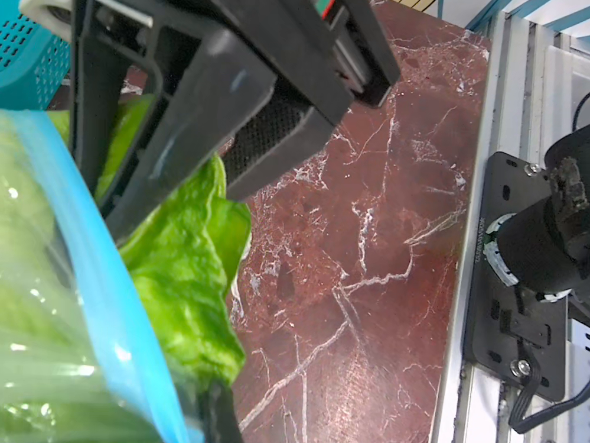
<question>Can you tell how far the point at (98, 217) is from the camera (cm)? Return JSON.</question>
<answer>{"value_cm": 8.4}</answer>
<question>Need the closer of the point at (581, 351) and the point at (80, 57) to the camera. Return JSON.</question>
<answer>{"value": "point at (80, 57)"}</answer>
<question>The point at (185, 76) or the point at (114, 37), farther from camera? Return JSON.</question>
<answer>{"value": "point at (114, 37)"}</answer>
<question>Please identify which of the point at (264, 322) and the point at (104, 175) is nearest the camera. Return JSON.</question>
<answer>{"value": "point at (104, 175)"}</answer>
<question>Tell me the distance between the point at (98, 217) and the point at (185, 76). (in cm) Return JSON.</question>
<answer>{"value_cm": 3.6}</answer>
